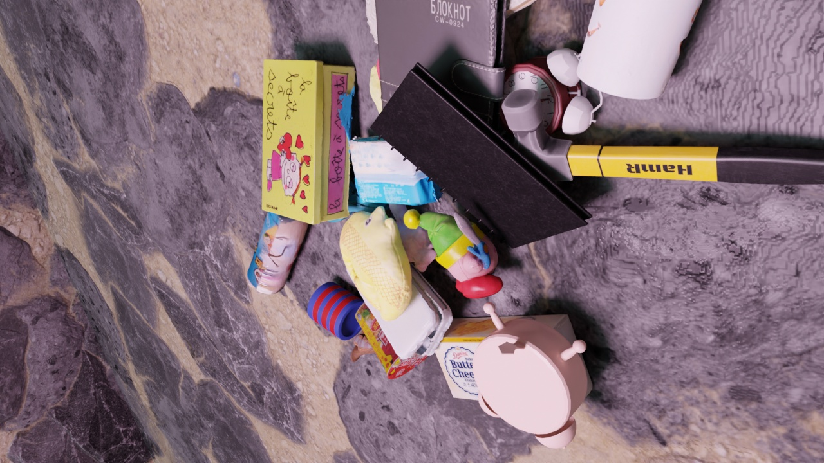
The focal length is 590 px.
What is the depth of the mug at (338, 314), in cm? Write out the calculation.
Opposite edges: (310, 297), (361, 330)
Actual size parallel to the image plane ≈ 10.5 cm
Size in the image = √((361 − 310)² + (330 − 297)²) = 61 px
Depth = focal length × actual size / size in the image = 590 × 10.5 / 61 = 101.6 cm
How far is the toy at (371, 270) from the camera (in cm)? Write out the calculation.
Opposite edges: (358, 212), (395, 319)
Actual size parallel to the image plane ≈ 15.7 cm
Size in the image = √((395 − 358)² + (319 − 212)²) = 113 px
Depth = focal length × actual size / size in the image = 590 × 15.7 / 113 = 82.0 cm
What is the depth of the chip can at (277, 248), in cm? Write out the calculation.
Opposite edges: (288, 218), (263, 293)
Actual size parallel to the image plane ≈ 14.3 cm
Size in the image = √((288 − 263)² + (293 − 218)²) = 79 px
Depth = focal length × actual size / size in the image = 590 × 14.3 / 79 = 106.8 cm
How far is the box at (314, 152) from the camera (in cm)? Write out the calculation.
Opposite edges: (309, 60), (304, 223)
Actual size parallel to the image plane ≈ 23.2 cm
Size in the image = √((309 − 304)² + (223 − 60)²) = 163 px
Depth = focal length × actual size / size in the image = 590 × 23.2 / 163 = 84.0 cm
